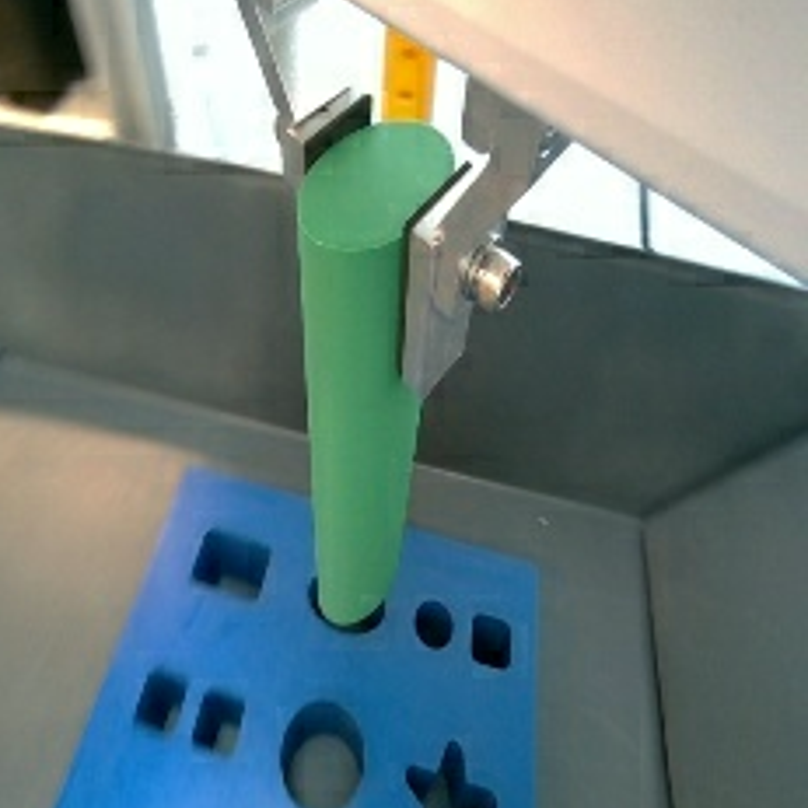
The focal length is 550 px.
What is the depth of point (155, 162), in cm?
35.1
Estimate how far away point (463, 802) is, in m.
0.288
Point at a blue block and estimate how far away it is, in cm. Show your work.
Position in the image: (222, 666)
Opposite edges: (110, 673), (533, 673)
Span in pixels = 533 - 110 = 423 px
Real span: about 23.2 cm
Depth = focal length * real span / span in pixels = 550 * 23.2 / 423 = 30.2 cm
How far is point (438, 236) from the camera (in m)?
0.106
